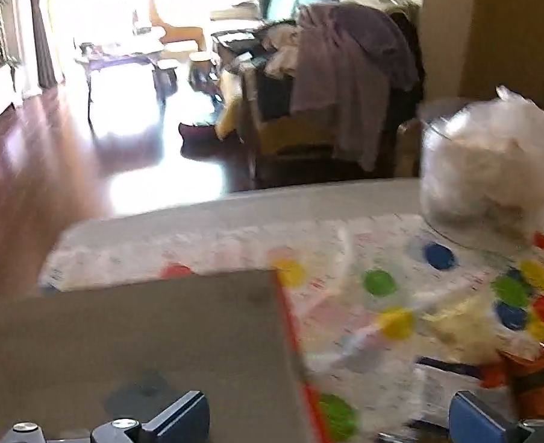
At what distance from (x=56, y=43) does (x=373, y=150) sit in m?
3.786

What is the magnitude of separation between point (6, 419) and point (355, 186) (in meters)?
0.569

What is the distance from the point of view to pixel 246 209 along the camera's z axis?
0.644 metres

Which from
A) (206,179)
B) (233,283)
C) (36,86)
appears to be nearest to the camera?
(233,283)

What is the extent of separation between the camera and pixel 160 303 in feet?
1.198

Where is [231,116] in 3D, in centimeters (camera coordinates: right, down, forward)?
(-20.5, -51.2, 215.6)

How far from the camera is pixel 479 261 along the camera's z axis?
1.753 ft

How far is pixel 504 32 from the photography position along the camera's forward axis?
6.812ft

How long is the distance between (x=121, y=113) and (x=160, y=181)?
1.293 meters

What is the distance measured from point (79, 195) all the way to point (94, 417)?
220.4cm

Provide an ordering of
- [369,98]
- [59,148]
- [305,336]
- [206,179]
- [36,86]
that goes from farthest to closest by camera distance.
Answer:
[36,86]
[59,148]
[206,179]
[369,98]
[305,336]

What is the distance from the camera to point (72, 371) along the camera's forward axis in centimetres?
38.4

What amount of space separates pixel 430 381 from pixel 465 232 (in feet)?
0.911

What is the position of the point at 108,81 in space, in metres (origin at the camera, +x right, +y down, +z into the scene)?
(-1.381, -1.197, 3.496)

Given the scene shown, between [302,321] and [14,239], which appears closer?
[302,321]

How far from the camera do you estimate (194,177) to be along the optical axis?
2429 millimetres

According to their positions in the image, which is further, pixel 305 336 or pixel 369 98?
pixel 369 98

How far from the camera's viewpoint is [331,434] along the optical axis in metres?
0.344

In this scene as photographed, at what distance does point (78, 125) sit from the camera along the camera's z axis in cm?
325.1

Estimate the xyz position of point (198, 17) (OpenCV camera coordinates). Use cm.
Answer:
(-80.5, -212.9, 434.4)

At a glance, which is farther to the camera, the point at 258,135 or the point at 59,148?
the point at 59,148

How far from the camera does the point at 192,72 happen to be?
3.842 meters

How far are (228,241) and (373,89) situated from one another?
1537mm
